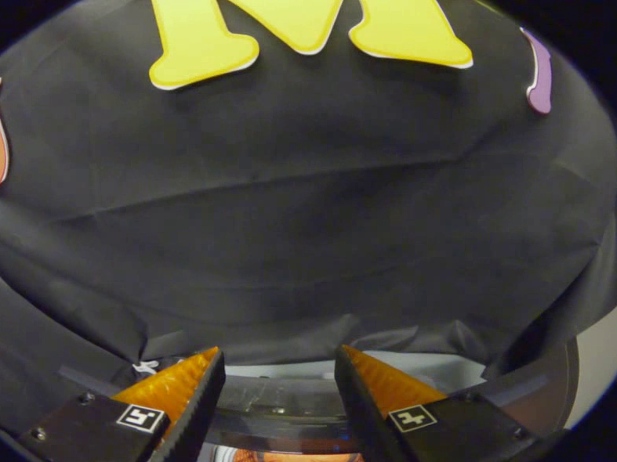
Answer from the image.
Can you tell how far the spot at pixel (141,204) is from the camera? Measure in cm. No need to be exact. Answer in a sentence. The depth at the spot at pixel (141,204) is 34 centimetres.
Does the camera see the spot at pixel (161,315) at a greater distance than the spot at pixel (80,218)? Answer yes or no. yes
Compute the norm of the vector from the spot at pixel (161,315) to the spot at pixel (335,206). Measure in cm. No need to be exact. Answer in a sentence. The spot at pixel (161,315) and the spot at pixel (335,206) sit about 64 centimetres from each other.
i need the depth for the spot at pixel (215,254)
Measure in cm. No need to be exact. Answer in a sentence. The spot at pixel (215,254) lies at roughly 44 centimetres from the camera.
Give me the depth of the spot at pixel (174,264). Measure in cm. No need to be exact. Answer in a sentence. The depth at the spot at pixel (174,264) is 45 centimetres.
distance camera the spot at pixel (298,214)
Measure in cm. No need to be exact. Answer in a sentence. The distance between the camera and the spot at pixel (298,214) comes out to 39 centimetres.
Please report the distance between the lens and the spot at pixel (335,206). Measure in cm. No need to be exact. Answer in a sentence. By my estimate, the spot at pixel (335,206) is 38 centimetres from the camera.
